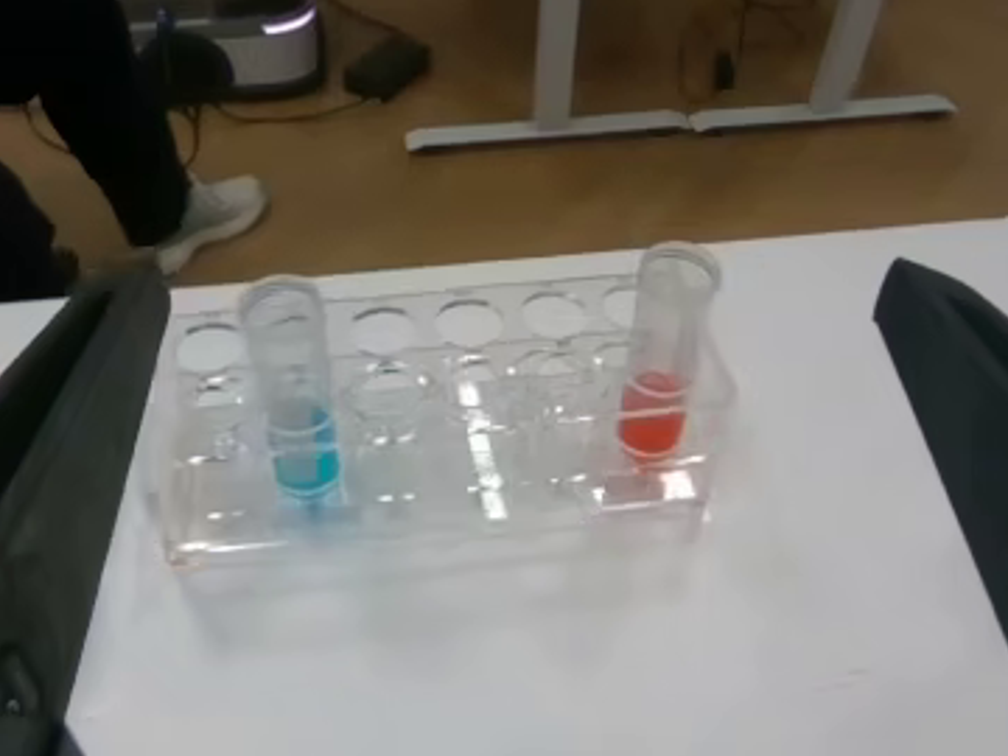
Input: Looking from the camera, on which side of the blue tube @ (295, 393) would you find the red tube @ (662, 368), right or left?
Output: right
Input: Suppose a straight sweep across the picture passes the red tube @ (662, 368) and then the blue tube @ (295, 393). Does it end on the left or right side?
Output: left
